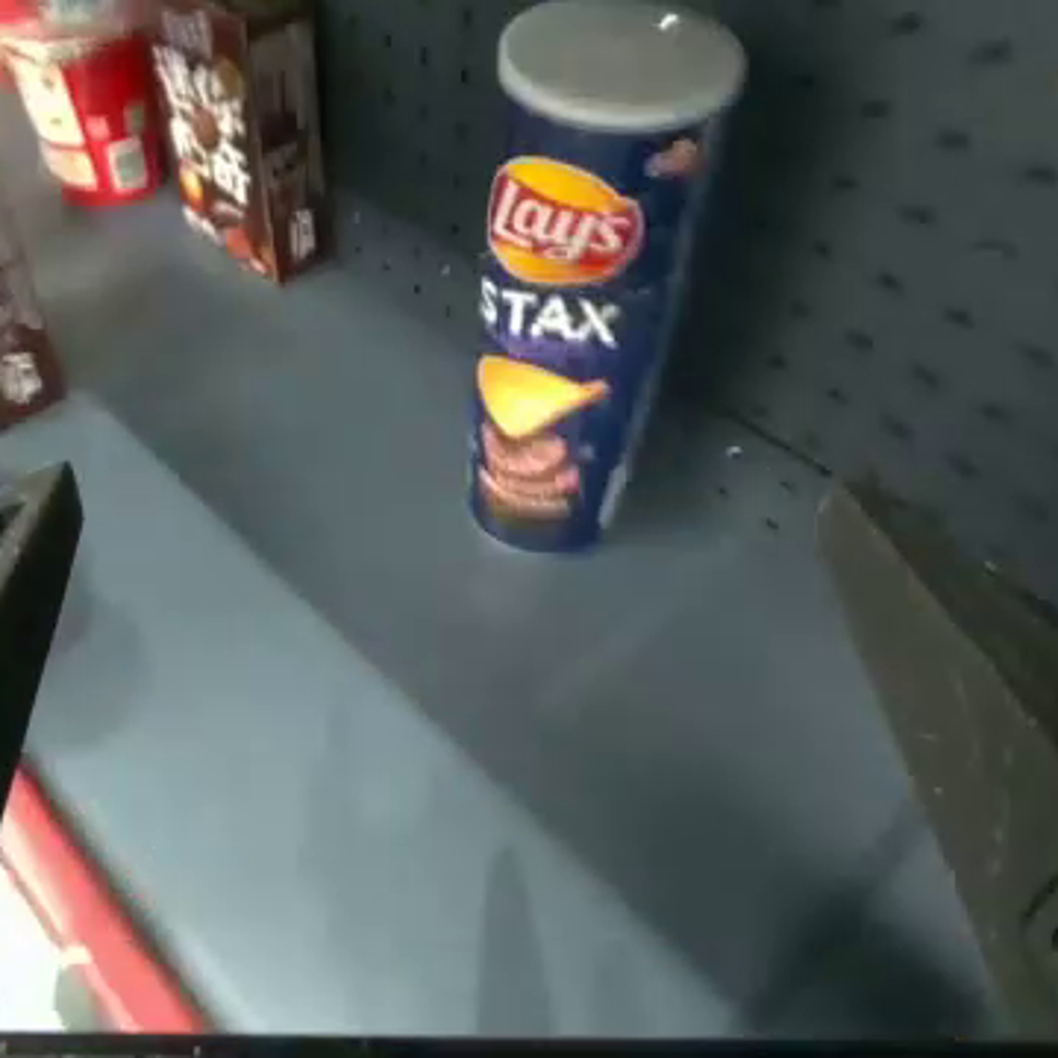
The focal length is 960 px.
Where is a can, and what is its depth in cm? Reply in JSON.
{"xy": [621, 72], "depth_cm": 27.4}
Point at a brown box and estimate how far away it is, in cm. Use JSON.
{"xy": [236, 72], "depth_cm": 44.5}
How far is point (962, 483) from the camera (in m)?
0.34
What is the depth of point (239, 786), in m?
0.36
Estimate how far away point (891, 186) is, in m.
0.30
